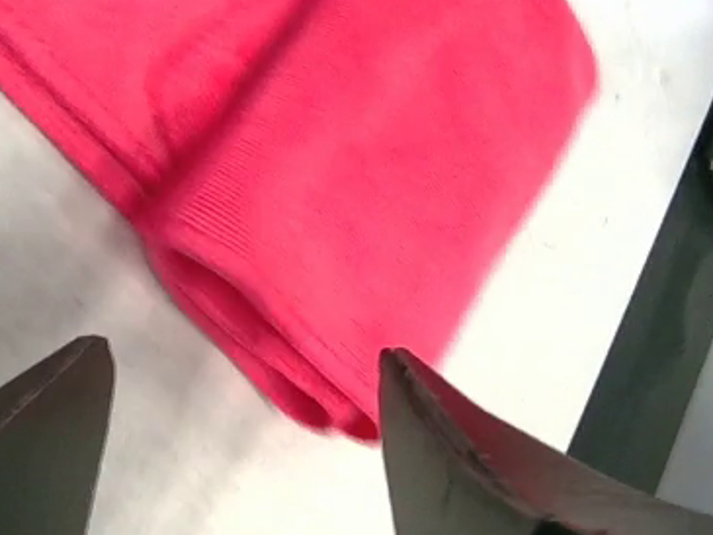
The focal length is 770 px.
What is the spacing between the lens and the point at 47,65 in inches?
6.07

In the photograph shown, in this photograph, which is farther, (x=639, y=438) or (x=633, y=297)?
(x=639, y=438)

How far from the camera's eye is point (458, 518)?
0.091 meters

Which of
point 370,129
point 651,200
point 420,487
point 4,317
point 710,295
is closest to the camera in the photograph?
point 420,487

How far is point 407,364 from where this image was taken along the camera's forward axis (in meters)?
0.132

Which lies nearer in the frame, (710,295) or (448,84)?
(448,84)

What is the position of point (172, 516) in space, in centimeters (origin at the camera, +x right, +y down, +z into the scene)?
(-5.0, 6.8, 20.4)

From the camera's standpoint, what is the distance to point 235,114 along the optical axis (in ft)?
0.590

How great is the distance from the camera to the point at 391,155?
20.7 centimetres

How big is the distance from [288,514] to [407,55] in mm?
142

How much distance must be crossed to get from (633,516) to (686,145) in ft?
1.328

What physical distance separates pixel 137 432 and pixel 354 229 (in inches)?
2.99

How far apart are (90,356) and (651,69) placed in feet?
1.106

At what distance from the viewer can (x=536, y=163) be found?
0.253 m

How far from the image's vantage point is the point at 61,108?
16.0 centimetres

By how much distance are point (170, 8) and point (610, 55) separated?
9.40 inches

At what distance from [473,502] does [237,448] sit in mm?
144

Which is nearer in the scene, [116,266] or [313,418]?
[116,266]

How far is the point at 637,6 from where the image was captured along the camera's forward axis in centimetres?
36.8

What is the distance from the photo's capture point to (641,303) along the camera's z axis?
0.425m

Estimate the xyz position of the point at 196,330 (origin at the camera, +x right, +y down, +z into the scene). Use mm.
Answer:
(-43, 17, 201)

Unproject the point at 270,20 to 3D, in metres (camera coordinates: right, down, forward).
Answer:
(-0.022, -0.062, 0.193)

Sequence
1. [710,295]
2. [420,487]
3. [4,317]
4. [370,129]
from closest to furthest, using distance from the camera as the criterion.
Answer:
[420,487], [4,317], [370,129], [710,295]
